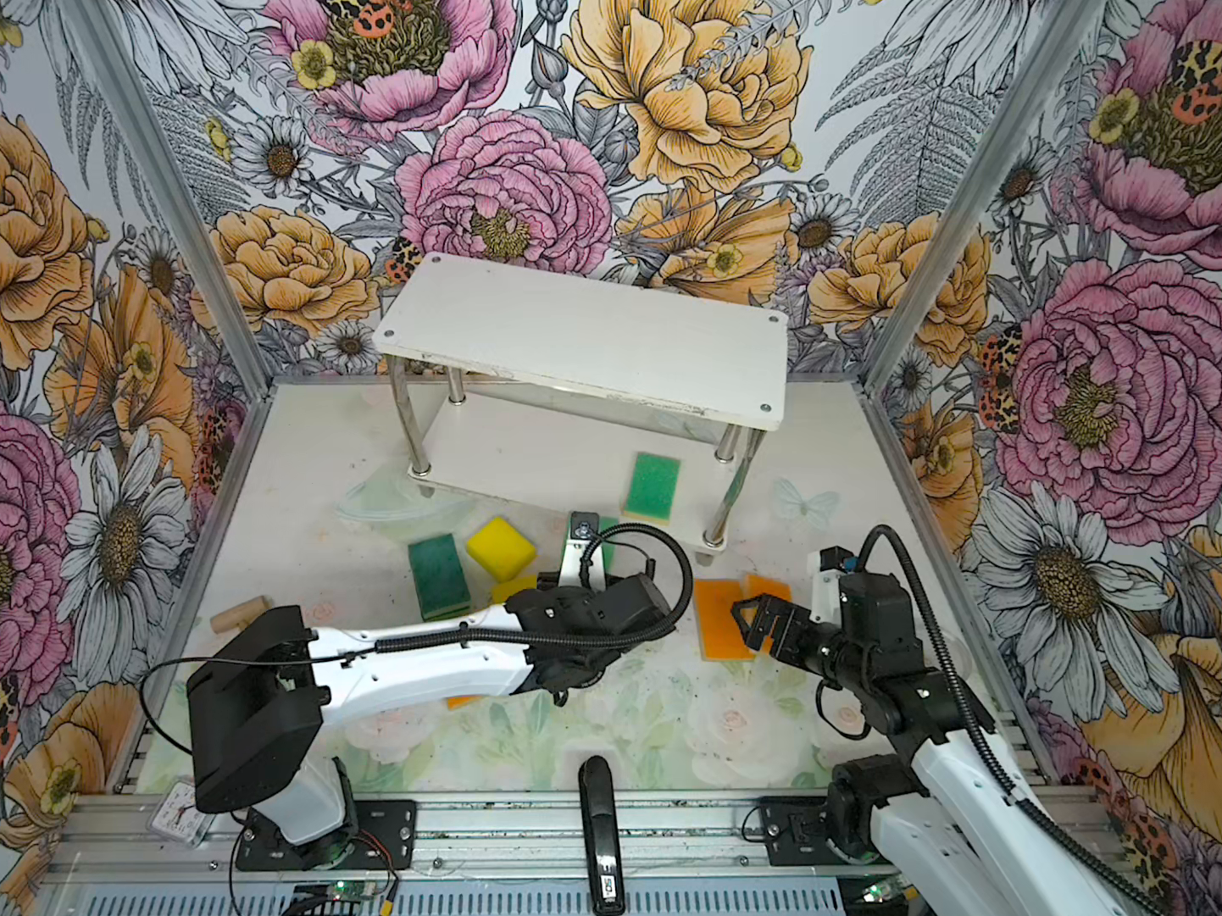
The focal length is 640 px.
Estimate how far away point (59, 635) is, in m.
0.75
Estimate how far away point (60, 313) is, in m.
0.76
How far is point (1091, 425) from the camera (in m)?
0.79
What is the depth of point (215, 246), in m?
1.06
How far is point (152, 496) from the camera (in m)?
0.94
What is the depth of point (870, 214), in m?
1.04
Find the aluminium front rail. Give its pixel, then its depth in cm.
(301, 864), 66.3 cm
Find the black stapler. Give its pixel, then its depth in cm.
(596, 777), 76.4 cm
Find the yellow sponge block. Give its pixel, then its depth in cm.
(506, 554), 99.2 cm
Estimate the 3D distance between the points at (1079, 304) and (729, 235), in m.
0.47
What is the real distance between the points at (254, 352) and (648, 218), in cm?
76.0
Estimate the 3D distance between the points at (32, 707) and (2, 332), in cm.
41.3
